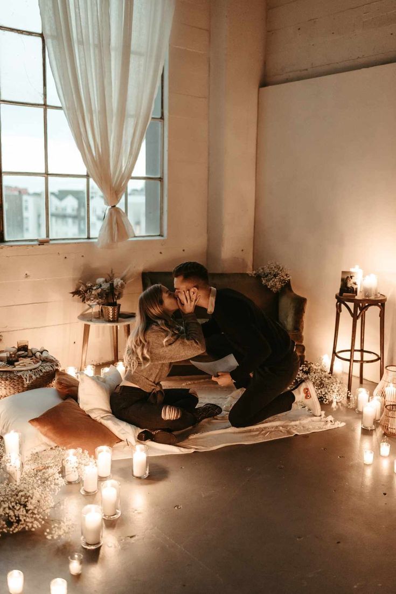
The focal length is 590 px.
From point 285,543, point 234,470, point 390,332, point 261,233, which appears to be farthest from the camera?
point 261,233

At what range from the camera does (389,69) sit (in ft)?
15.4

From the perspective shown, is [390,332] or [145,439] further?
[390,332]

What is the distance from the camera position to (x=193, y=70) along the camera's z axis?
5648 mm

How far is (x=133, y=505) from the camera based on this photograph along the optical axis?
10.2 feet

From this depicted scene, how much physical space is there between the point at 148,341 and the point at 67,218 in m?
2.05

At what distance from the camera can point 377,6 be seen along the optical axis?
4855 mm

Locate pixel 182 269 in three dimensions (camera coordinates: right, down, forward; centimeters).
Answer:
(-9, -17, 365)

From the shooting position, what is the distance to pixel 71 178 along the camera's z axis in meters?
5.19

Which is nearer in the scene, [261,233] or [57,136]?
[57,136]

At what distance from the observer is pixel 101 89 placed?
194 inches

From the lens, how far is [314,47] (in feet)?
17.7

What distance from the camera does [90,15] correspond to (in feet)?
15.8

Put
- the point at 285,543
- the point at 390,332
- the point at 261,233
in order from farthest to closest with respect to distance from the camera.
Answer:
the point at 261,233 > the point at 390,332 > the point at 285,543

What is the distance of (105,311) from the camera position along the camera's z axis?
4.95 meters

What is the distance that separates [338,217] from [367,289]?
844 millimetres

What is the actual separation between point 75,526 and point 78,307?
2639mm

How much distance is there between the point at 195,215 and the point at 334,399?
93.8 inches

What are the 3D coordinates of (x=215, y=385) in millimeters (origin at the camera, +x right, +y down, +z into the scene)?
(145, 743, 4988)

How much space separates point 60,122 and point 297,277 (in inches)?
102

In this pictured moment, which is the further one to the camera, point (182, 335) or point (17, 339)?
point (17, 339)

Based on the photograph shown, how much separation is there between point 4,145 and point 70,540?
3.23 m

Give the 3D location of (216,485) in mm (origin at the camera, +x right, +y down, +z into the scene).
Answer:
(103, 1067, 3342)
